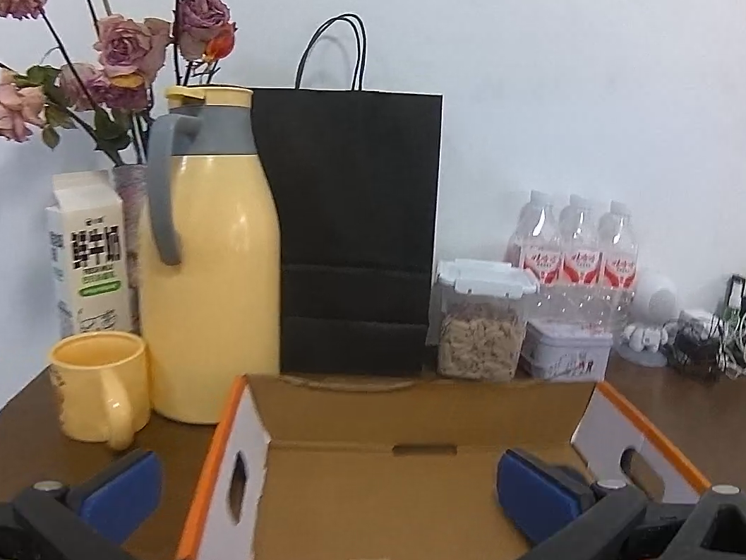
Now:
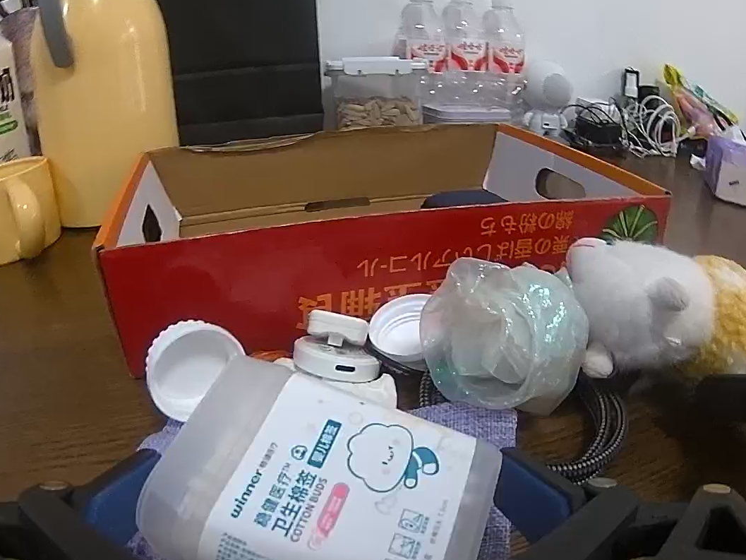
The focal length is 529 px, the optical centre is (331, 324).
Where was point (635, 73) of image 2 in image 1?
[741, 281]
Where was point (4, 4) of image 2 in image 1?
[119, 153]
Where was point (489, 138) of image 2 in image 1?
[584, 398]
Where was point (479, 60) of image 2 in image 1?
[591, 272]
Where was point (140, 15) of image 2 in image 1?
[254, 217]
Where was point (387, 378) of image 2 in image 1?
out of view
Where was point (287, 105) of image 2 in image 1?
[393, 312]
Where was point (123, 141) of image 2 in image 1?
[222, 347]
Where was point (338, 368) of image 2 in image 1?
out of view
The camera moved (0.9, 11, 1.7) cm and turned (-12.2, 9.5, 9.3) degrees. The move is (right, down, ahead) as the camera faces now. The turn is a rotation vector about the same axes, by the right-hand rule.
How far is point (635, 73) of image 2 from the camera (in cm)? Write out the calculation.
Same point in image 1: (741, 281)
Lens distortion: too large to triangulate
Estimated depth ≈ 72.3 cm
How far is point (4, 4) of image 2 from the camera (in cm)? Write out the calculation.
Same point in image 1: (119, 153)
Lens distortion: too large to triangulate
Estimated depth ≈ 45.2 cm
